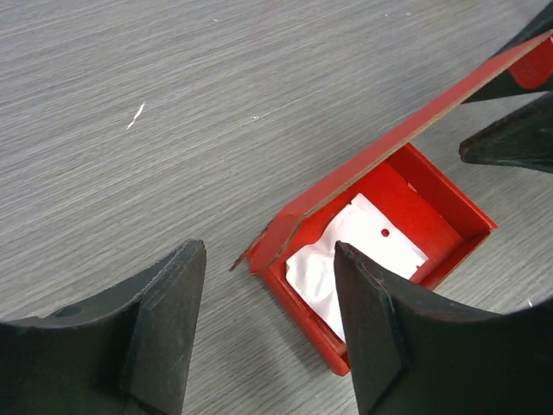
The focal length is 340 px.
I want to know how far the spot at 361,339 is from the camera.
It's 10.2 cm away.
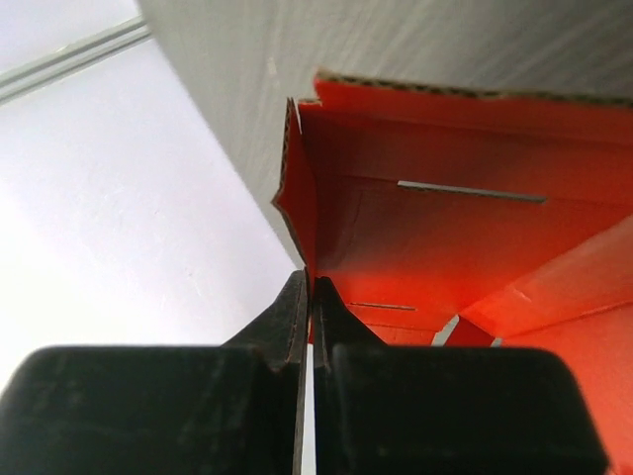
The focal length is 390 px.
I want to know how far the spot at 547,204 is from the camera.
It's 10.0 cm away.
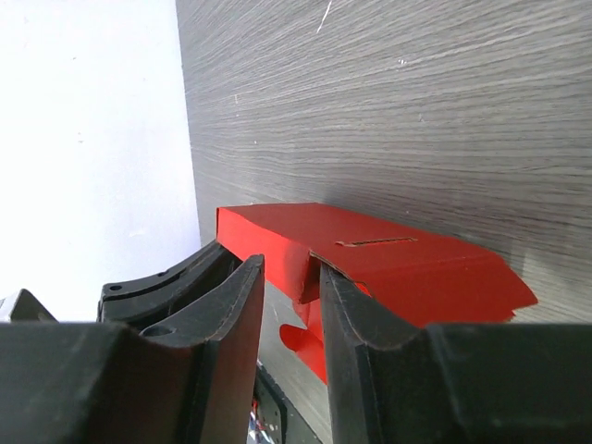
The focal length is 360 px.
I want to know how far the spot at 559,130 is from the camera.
It's 13.2 cm away.
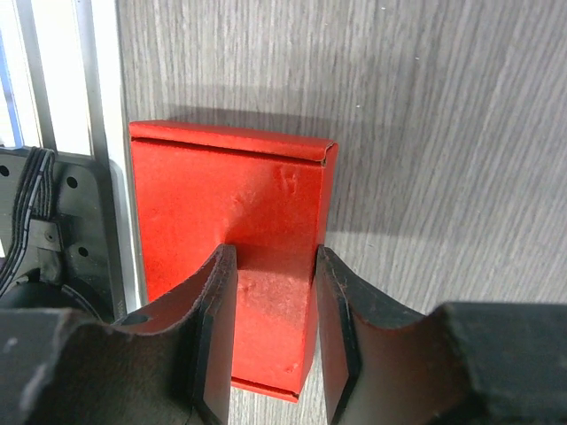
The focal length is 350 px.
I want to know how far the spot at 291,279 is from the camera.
It's 14.4 cm away.
